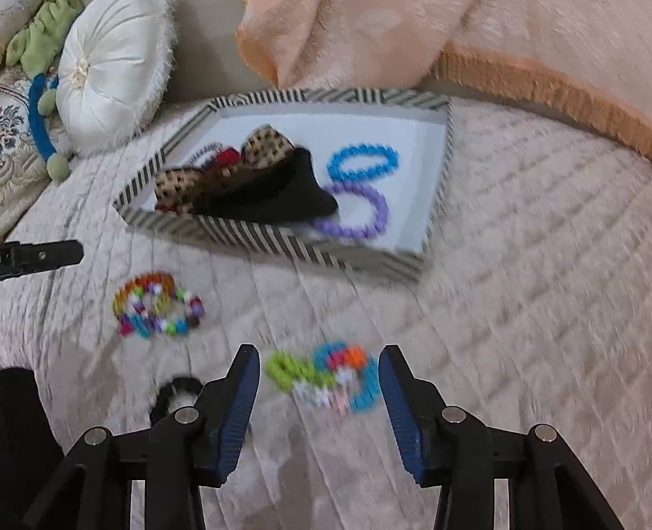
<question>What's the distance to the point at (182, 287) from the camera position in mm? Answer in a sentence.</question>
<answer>It's roughly 252 mm from the lens.</answer>
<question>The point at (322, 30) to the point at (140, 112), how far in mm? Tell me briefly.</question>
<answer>Roughly 339 mm.</answer>
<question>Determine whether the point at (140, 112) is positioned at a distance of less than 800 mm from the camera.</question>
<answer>Yep</answer>
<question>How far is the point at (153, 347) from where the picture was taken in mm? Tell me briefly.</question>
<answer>Maybe 219 mm.</answer>
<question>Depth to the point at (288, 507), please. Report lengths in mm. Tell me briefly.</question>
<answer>Looks like 138 mm.</answer>
